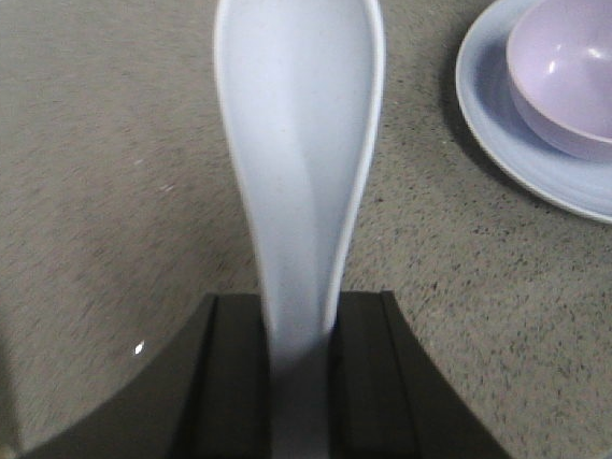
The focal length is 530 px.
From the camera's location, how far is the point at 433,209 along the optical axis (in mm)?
360

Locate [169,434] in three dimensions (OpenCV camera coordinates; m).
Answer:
(-0.017, 0.025, 0.068)

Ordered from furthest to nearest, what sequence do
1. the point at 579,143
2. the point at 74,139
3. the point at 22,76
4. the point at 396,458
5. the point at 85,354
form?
the point at 22,76, the point at 74,139, the point at 85,354, the point at 579,143, the point at 396,458

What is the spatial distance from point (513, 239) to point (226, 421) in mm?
303

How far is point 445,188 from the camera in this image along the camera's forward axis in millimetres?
366

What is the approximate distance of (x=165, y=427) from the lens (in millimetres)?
69

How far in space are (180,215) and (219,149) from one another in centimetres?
6.1

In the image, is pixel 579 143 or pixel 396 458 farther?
pixel 579 143

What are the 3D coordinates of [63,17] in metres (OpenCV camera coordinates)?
(-0.232, -0.203, 0.501)

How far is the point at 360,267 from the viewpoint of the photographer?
13.76 inches

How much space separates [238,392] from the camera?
8.4 centimetres

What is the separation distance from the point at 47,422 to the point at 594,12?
0.447 meters

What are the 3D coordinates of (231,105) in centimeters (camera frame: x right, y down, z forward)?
(-1.5, -2.6, 10.9)

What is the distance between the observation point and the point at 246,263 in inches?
14.25

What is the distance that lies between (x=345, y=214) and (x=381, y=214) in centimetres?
26.2

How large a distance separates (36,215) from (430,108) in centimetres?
30.7

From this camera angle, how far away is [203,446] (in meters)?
0.074

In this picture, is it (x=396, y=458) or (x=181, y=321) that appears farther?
(x=181, y=321)

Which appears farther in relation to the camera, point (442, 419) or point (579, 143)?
point (579, 143)

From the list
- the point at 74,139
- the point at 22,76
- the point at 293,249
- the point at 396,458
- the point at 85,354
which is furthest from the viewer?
the point at 22,76

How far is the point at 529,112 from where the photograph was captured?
12.60 inches

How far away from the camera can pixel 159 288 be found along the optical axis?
0.362 metres

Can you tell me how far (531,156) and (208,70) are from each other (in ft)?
0.867
